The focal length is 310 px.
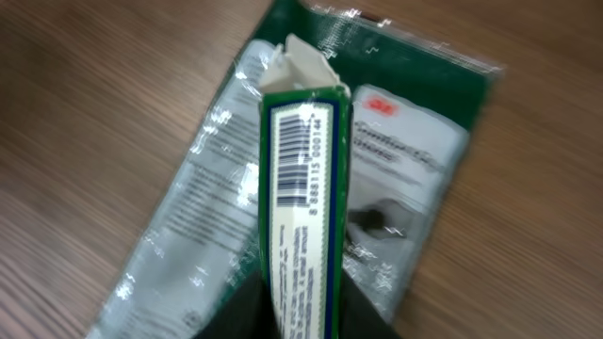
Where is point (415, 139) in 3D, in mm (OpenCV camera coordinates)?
(60, -15, 157)

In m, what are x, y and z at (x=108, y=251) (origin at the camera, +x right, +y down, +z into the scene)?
(-0.110, 0.048, 0.175)

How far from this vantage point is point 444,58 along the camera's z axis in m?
0.174

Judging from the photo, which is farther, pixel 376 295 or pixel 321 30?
pixel 321 30

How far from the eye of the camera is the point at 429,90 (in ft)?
0.550

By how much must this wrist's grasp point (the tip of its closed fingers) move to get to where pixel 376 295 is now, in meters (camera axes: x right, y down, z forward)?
(0.038, 0.027, 0.053)

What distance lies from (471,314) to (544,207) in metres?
0.068

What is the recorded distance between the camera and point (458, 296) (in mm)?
155

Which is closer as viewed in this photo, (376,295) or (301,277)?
(301,277)

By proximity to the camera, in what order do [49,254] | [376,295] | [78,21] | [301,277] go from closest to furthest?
1. [301,277]
2. [376,295]
3. [49,254]
4. [78,21]

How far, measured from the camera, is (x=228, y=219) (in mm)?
161

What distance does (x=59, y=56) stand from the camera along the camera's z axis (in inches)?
7.87

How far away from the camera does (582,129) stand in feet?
0.534

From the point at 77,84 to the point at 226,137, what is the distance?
0.113m

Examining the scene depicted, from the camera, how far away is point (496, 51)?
0.572ft

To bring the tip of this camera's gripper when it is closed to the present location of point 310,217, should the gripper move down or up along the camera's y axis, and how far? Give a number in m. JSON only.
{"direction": "up", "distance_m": 0.023}

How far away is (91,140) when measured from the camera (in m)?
0.188

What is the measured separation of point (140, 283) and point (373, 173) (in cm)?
13.2

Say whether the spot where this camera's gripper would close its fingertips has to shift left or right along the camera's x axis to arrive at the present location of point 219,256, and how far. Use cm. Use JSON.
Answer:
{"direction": "left", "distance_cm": 4.1}

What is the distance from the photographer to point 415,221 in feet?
0.498

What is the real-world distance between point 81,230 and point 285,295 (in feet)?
0.535

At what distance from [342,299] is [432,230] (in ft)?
0.357

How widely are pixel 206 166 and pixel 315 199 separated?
105 mm

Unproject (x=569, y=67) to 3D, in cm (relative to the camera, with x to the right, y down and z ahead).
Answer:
(15.1, -5.6, 16.9)

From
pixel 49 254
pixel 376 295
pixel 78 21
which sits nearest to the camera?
pixel 376 295

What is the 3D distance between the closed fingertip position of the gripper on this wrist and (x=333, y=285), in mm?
24
